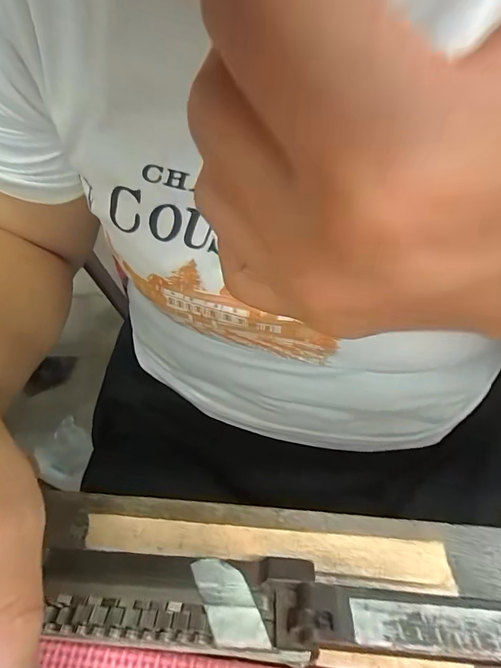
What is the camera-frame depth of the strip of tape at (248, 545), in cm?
18.7
